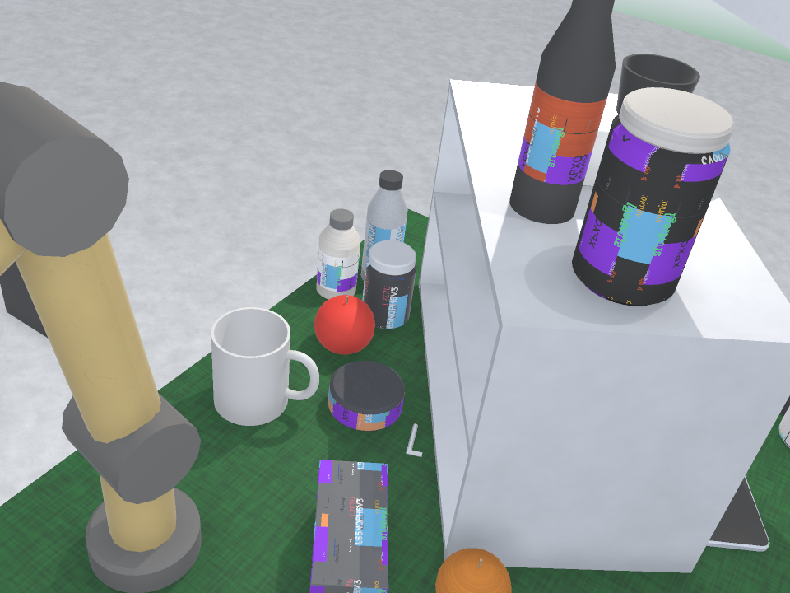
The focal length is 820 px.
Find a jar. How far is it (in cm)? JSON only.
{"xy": [651, 194], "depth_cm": 57.8}
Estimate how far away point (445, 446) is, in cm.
89.4
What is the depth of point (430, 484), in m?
0.862
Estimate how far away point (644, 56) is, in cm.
85.1
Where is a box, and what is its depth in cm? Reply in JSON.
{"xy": [350, 529], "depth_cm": 72.1}
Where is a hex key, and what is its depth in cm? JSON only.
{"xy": [411, 442], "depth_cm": 89.9}
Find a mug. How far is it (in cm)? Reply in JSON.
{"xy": [254, 377], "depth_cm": 85.7}
